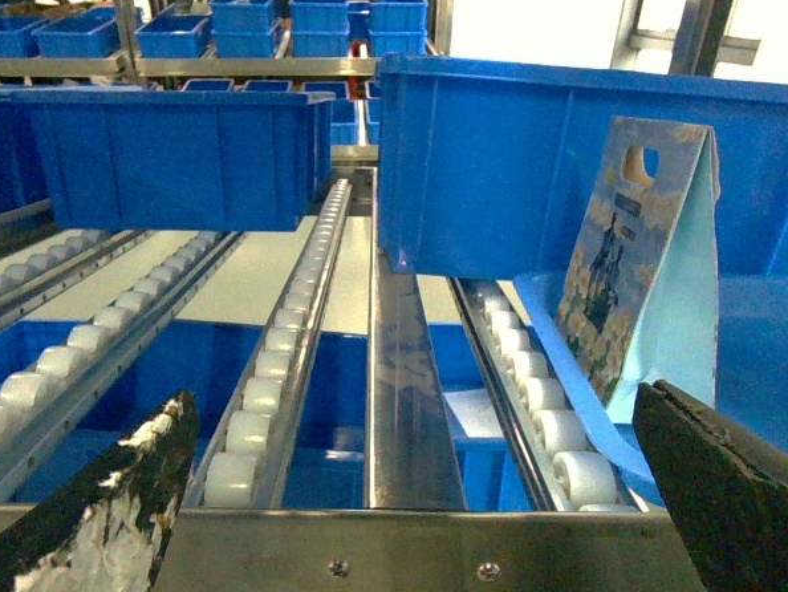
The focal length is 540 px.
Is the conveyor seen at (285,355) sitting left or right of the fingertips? left
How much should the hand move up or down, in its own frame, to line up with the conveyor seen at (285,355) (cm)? 16.6 down
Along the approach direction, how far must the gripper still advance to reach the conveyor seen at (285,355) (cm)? 22.4
